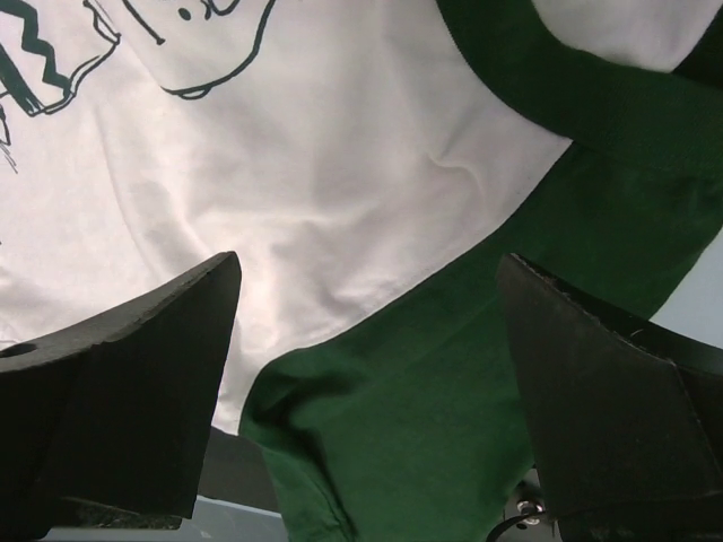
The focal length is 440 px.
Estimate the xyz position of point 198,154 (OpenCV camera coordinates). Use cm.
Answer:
(-9.1, -5.2, 23.2)

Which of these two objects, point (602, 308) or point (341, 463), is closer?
point (602, 308)

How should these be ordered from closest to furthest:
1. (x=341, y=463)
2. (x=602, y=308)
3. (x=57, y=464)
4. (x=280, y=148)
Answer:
(x=57, y=464)
(x=602, y=308)
(x=280, y=148)
(x=341, y=463)

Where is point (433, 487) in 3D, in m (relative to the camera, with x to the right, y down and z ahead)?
(0.041, 0.149, 0.271)

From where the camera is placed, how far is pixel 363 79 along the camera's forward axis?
194 mm

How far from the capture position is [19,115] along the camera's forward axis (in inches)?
10.28

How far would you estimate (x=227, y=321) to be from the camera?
13.0 centimetres

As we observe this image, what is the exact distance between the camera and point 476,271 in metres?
0.21

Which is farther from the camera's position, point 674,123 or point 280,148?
point 280,148

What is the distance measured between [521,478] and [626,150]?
187 millimetres

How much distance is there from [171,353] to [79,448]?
2.9cm

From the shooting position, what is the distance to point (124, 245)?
27.4 centimetres

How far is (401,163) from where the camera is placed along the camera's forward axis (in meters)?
0.20

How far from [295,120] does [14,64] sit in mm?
176

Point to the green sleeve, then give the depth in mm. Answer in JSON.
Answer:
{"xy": [452, 374], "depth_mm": 238}

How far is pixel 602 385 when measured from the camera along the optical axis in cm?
8.5

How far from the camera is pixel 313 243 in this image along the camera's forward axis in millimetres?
232

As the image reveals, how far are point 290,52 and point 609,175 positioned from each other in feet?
0.49
